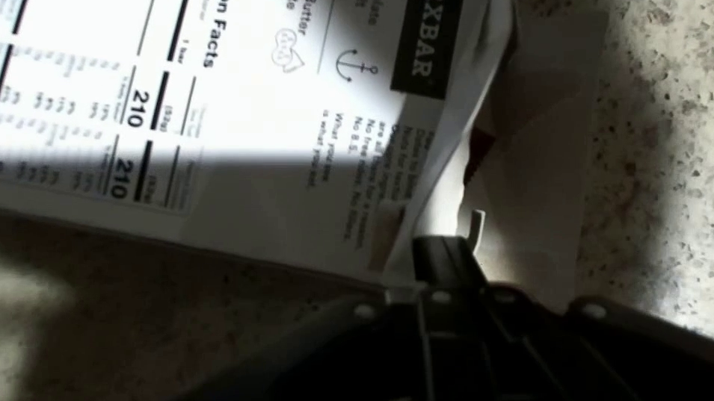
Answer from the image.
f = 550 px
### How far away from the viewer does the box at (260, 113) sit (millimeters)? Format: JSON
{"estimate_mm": 239}

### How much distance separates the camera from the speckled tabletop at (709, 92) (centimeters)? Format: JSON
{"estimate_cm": 23.4}

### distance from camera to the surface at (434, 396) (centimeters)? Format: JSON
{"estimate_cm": 8.7}

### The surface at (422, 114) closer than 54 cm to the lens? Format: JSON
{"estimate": true}

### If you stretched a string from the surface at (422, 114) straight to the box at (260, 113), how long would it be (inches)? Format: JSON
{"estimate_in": 2.7}

